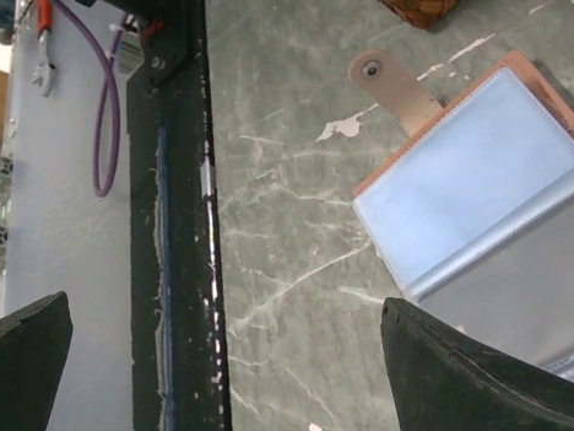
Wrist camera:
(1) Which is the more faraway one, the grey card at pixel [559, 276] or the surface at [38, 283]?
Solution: surface at [38, 283]
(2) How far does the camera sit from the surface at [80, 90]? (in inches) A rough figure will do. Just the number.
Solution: 26
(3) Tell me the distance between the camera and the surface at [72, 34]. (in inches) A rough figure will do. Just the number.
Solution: 28
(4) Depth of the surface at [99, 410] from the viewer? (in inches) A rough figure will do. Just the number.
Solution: 18
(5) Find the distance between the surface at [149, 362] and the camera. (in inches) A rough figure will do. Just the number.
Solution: 17
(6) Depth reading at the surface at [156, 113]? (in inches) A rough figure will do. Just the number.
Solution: 19
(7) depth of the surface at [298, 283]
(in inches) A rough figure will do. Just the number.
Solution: 13
